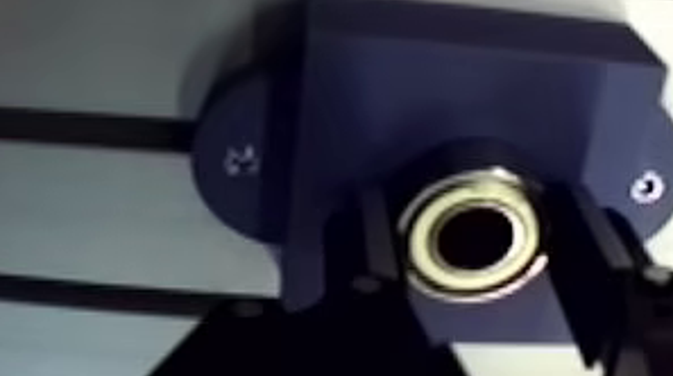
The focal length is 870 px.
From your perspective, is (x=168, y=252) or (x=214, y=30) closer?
(x=214, y=30)

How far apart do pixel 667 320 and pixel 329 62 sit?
0.261 ft

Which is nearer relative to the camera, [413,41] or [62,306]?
[413,41]

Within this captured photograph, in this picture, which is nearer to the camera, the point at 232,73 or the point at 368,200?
the point at 368,200

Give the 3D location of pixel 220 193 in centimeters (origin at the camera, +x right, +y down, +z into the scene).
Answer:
(-2.6, 0.1, 19.6)

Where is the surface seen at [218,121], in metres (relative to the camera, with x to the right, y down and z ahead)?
(-0.026, -0.014, 0.188)

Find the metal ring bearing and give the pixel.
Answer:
(476, 232)

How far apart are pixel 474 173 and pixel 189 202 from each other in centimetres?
7.3

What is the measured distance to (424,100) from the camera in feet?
0.560

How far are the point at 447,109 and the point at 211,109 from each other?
0.168 ft

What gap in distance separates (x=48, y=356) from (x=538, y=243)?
140mm

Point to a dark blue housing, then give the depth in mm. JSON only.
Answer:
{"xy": [341, 109], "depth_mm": 171}

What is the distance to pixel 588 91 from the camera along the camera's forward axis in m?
0.171

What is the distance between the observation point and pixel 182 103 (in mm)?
196

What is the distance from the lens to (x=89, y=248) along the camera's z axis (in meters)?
0.215

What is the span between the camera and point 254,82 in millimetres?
184

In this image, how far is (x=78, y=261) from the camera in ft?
0.713

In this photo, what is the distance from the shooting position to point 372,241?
15.4 cm

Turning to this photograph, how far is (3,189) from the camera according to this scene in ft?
0.675
